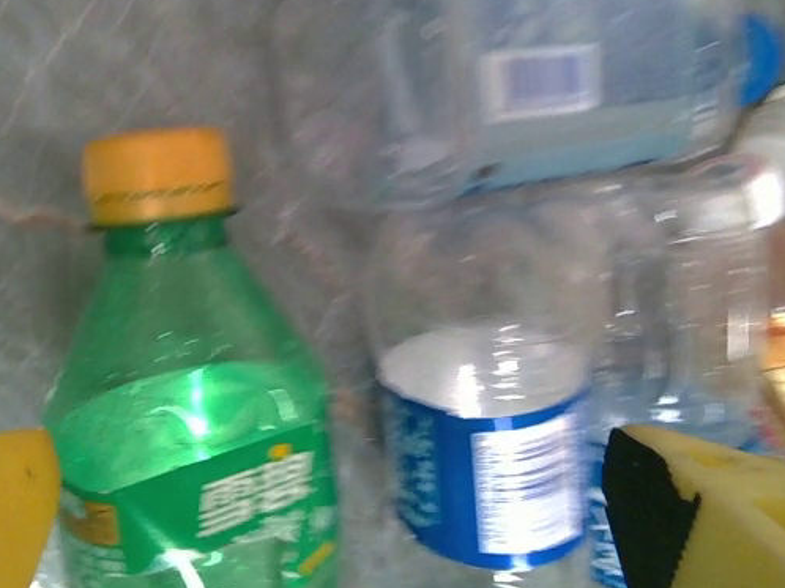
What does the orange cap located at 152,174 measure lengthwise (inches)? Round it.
1

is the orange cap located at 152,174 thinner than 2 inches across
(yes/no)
Yes

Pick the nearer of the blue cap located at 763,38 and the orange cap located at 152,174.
orange cap

